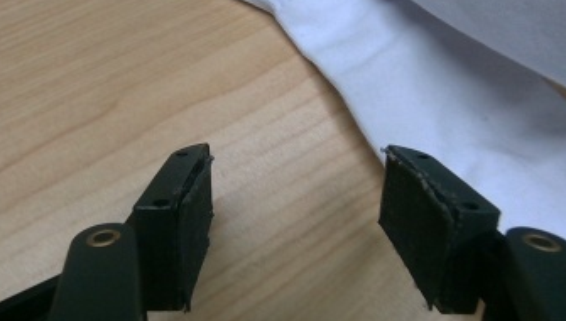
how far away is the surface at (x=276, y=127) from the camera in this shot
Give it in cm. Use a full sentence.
The distance from the camera to the surface at (x=276, y=127) is 12.7 centimeters.
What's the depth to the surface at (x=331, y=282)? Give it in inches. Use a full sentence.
The surface at (x=331, y=282) sits 4.2 inches from the camera.
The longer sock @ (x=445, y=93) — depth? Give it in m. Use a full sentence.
The estimated depth of the longer sock @ (x=445, y=93) from the camera is 0.124 meters.
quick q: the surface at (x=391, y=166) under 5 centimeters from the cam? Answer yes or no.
no
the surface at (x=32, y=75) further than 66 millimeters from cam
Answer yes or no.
yes
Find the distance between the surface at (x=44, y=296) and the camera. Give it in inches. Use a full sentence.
From the viewpoint of this photo, the surface at (x=44, y=296) is 2.3 inches away.
